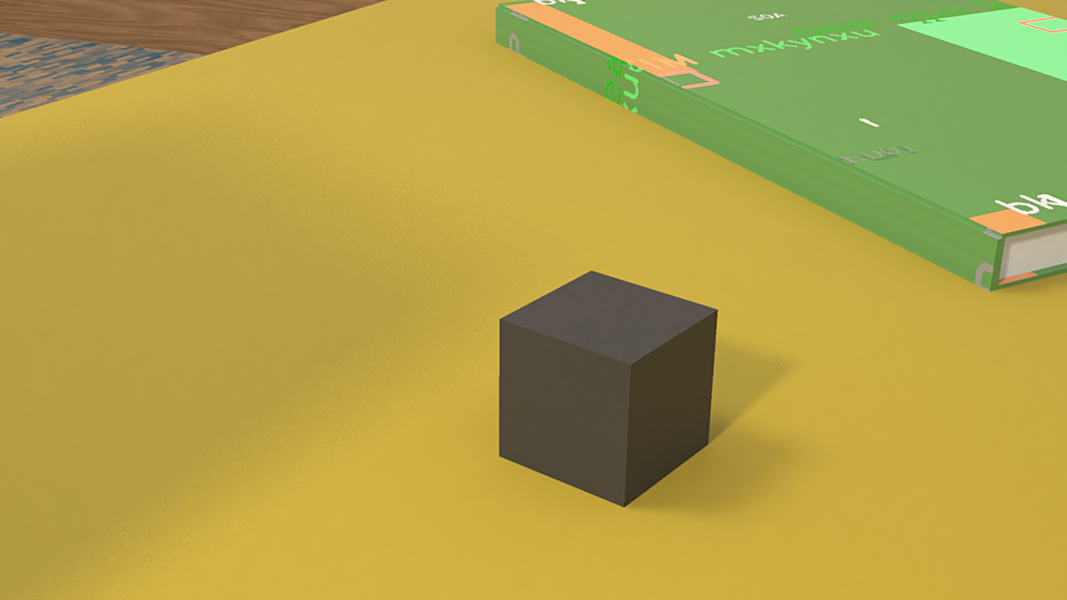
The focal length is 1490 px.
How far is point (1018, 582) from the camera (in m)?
0.198
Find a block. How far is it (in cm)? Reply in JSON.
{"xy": [606, 385], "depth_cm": 20.8}
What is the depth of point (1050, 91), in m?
0.367
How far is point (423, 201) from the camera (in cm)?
32.5
